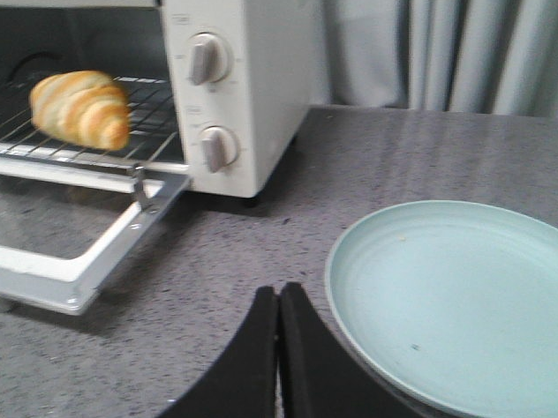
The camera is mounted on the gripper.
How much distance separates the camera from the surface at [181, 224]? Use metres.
0.410 m
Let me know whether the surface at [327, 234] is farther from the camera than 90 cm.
nope
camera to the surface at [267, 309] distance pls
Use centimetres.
9.7 cm
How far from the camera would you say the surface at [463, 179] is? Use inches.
17.9 in
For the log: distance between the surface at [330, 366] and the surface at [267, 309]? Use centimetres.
2.5 cm
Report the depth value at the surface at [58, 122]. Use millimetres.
371 mm
